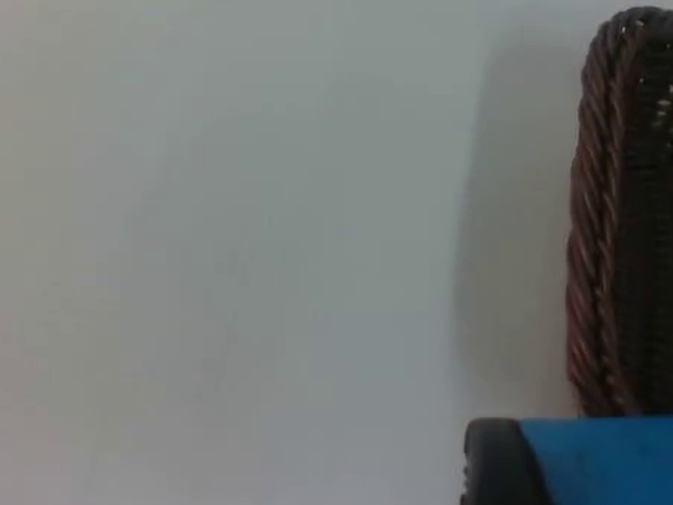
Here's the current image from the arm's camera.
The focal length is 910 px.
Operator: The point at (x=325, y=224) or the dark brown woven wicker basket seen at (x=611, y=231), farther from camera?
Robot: The point at (x=325, y=224) is more distant.
